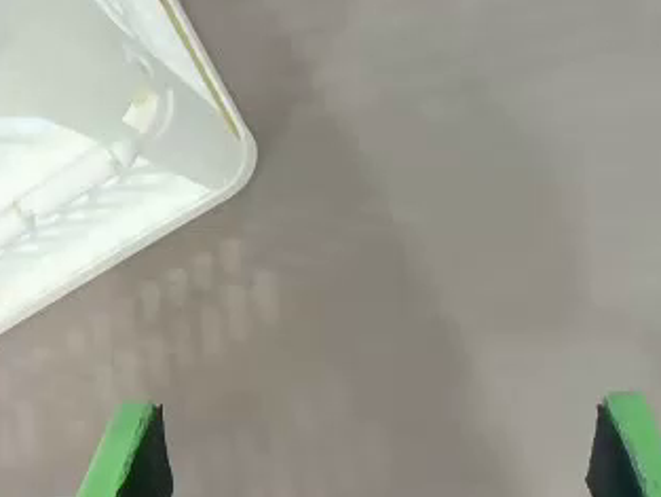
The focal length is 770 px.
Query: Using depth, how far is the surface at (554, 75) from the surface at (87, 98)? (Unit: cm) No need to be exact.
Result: 16 centimeters
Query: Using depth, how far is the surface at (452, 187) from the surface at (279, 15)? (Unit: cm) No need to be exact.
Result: 9 centimeters
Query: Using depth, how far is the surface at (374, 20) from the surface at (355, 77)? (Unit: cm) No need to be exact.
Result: 2 centimeters
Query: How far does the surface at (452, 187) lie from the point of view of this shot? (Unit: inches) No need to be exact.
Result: 10 inches
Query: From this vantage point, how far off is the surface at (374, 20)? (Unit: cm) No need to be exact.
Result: 26 centimeters
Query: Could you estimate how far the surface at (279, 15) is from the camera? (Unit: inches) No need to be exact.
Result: 11 inches
